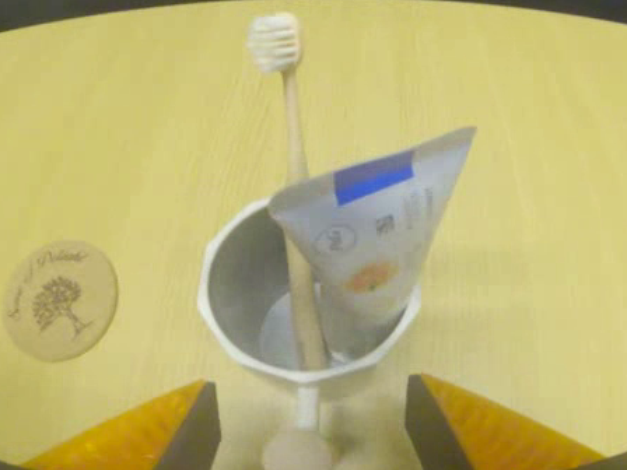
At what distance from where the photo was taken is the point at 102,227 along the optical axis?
0.280m

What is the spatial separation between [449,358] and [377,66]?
0.865ft

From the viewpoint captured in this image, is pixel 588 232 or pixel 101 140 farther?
pixel 101 140

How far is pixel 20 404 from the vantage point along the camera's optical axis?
214 millimetres

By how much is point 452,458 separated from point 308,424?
4.6cm

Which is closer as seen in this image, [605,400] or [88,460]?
[88,460]

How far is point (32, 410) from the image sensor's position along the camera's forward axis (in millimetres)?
212

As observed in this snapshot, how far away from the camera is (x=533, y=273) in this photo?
23.9cm

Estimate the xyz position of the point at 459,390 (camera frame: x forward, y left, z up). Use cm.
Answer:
(13.5, -4.8, -5.9)

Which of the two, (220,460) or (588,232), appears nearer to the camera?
(220,460)

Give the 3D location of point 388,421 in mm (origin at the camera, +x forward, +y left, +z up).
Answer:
(205, -37, -106)

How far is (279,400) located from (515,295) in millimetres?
143

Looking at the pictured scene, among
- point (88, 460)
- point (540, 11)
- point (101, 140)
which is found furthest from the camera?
point (540, 11)

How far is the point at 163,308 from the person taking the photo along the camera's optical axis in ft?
0.811

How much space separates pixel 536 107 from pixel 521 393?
0.789 ft

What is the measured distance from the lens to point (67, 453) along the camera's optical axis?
92 millimetres

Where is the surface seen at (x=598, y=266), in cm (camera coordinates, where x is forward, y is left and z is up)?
(23.5, -17.3, -2.6)

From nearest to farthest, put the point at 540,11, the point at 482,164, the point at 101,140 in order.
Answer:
the point at 482,164 → the point at 101,140 → the point at 540,11

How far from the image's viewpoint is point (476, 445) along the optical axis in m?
0.101

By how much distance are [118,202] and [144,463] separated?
0.236 metres

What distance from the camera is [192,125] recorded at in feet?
1.065

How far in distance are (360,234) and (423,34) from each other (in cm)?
35.2

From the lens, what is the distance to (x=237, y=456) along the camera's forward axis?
200 millimetres
